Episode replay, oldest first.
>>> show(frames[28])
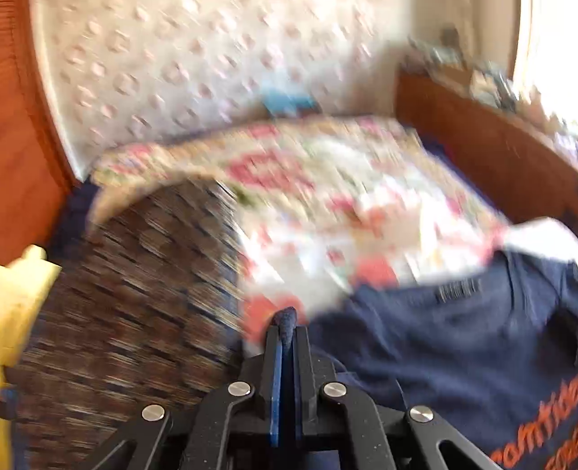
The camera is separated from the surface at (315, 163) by 36.9 in.
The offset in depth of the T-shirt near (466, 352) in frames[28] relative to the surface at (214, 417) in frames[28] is 4.5 in.
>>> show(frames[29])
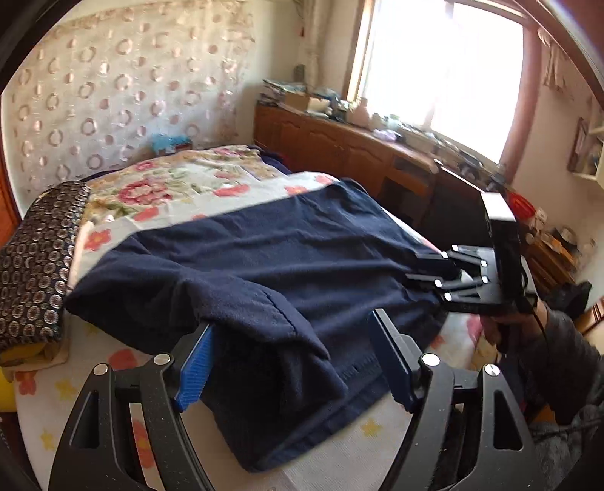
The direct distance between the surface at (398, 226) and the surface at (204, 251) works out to 12.0 in.
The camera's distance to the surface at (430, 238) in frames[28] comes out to 20.6 in.
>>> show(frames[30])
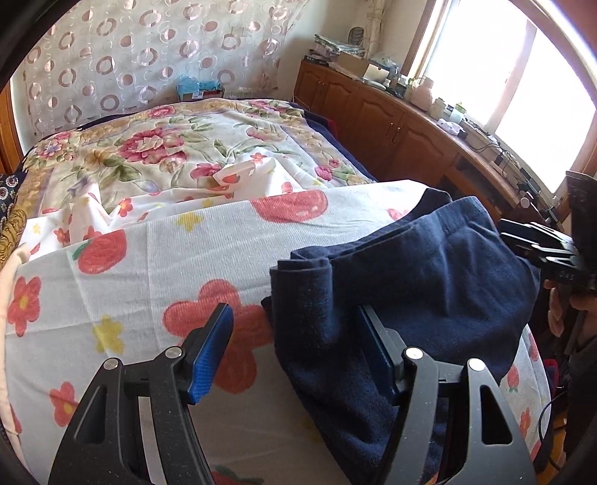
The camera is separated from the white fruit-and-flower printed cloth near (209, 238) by 6.3 in.
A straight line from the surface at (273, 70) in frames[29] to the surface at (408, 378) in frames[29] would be 100.7 in long.
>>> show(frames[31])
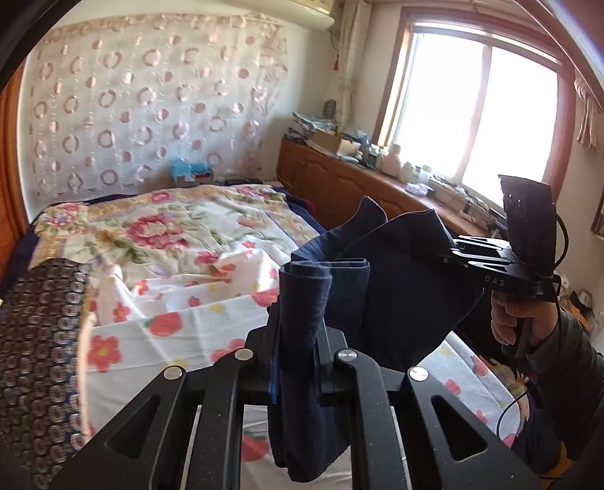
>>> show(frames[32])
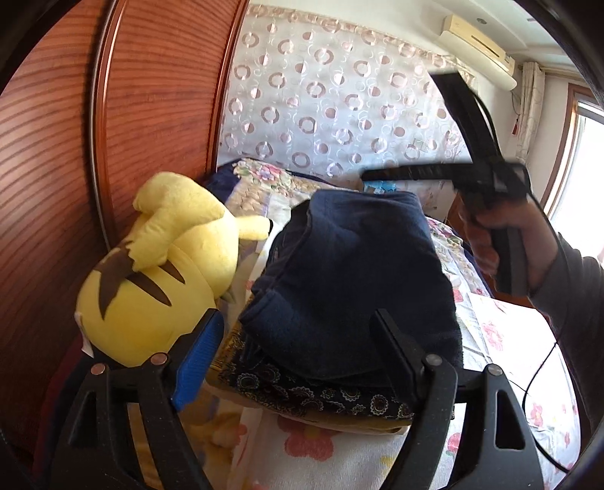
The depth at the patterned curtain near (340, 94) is 60.2 in.
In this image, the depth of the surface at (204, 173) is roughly 40.0 in.
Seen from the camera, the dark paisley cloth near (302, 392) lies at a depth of 4.7 in.
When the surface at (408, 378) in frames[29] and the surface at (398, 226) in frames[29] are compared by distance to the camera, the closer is the surface at (408, 378) in frames[29].
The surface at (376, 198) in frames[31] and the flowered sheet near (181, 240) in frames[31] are 45.1 in apart.
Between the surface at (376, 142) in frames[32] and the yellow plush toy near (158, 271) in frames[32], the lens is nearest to the yellow plush toy near (158, 271) in frames[32].
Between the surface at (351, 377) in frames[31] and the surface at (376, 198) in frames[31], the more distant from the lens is the surface at (376, 198) in frames[31].
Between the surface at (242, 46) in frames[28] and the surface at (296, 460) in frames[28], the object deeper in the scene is the surface at (242, 46) in frames[28].
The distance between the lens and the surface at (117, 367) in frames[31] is 7.5 in.
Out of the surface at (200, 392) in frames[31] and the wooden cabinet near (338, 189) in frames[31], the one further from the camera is the wooden cabinet near (338, 189) in frames[31].
